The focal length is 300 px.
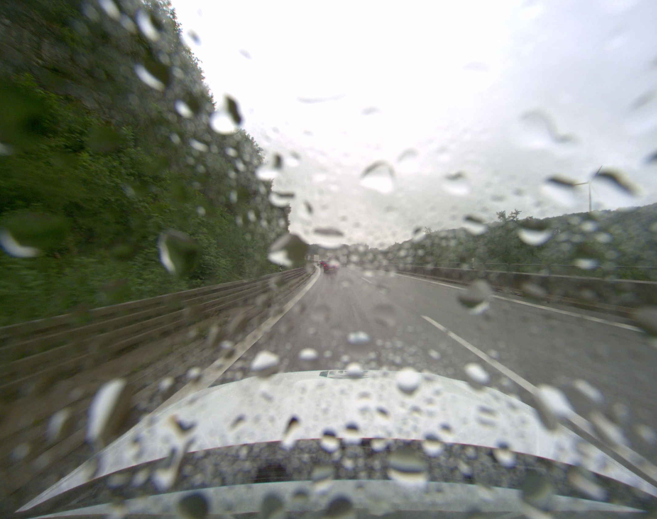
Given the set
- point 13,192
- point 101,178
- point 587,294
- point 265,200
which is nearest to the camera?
point 13,192

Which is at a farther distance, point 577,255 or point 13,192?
point 577,255

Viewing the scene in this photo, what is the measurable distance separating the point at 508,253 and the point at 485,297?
27.7m

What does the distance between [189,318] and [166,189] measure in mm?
5708

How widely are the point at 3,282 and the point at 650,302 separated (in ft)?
41.5

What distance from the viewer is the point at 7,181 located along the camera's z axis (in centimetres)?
505

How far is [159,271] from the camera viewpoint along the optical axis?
22.2ft

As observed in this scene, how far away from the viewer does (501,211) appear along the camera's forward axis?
102 feet

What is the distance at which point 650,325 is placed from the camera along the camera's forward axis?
6.14 meters

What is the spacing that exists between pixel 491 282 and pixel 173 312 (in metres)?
14.6

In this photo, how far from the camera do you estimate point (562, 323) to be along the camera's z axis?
6607 mm

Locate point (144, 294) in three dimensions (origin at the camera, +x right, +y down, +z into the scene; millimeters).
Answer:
(-3140, 590, 5226)

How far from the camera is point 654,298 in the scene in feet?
23.1

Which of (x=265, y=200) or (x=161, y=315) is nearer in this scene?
(x=161, y=315)

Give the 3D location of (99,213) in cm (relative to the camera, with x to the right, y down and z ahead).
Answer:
(-547, -109, 732)

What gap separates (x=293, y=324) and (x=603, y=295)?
29.8 ft

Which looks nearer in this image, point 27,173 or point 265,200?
point 27,173

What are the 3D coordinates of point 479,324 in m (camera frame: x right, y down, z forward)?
(3.54, 1.49, 6.79)

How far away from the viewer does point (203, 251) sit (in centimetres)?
966

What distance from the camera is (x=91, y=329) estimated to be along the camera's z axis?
3.94m

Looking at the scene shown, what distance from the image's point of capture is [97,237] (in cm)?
751

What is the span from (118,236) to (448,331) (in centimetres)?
874

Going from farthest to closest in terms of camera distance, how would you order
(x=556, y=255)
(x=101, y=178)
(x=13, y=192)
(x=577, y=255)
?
(x=556, y=255) > (x=577, y=255) > (x=101, y=178) > (x=13, y=192)
